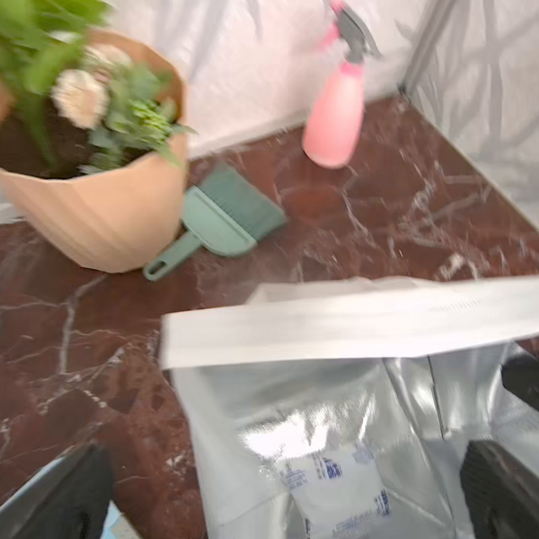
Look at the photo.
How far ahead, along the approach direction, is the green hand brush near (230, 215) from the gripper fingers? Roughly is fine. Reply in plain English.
Depth-wise, along the approach, the green hand brush near (230, 215) lies in front of the fingers by 17 inches.
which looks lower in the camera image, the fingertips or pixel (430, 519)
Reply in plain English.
Pixel (430, 519) is lower in the camera image.
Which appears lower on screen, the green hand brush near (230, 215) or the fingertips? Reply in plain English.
The fingertips are lower in the photo.
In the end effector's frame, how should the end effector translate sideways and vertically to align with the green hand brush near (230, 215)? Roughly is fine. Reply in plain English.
The alignment correction needed for the green hand brush near (230, 215) in the gripper frame is 3 inches left and 4 inches down.
